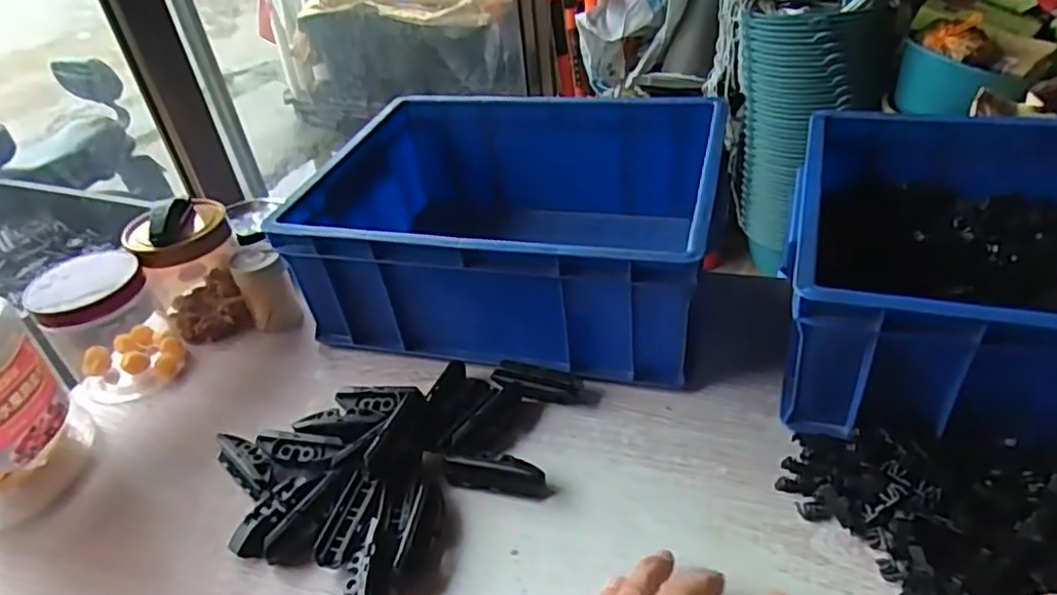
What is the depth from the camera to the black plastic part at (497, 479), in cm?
45.9
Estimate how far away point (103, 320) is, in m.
0.53
